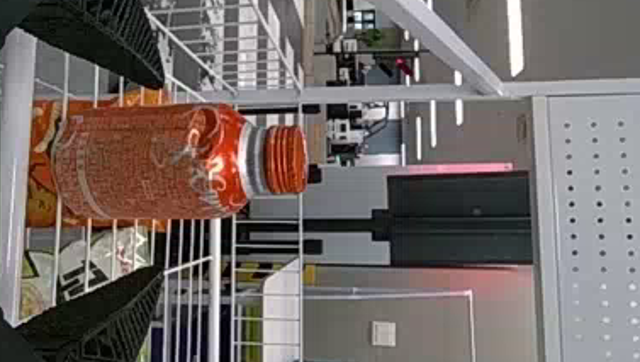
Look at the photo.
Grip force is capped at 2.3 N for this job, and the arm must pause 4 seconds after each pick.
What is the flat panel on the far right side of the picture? It is a light grey metal panel with rows of small round holes.
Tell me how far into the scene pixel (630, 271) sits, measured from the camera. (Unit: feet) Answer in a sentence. The depth is 1.2 feet.
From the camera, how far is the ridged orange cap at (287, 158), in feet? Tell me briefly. Approximately 0.6 feet.
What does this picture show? It shows a sideways view of an orange bottle between black gripper fingers by a white wire rack in an indoor space.
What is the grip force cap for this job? 2.3 N
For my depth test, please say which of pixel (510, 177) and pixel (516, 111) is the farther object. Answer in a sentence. It would be pixel (516, 111).
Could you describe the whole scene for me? The view is turned on its side and shows an orange bottle between two dark gripper fingers, in front of a white wire rack. Colorful packages sit in the rack. Behind it is an indoor room with a dark doorway, strip lights and what looks like an office area.
